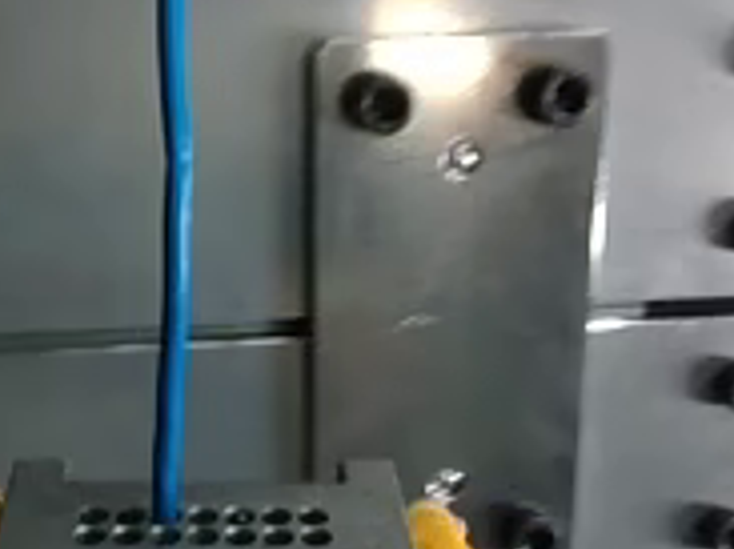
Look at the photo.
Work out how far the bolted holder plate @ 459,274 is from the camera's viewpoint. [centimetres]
21.4cm
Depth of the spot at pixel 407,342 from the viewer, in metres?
0.215m
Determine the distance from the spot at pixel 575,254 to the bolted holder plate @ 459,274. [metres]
0.021m
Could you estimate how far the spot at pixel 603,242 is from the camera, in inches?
8.9in
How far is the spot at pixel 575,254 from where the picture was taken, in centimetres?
21.8cm
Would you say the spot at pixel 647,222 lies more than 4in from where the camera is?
yes
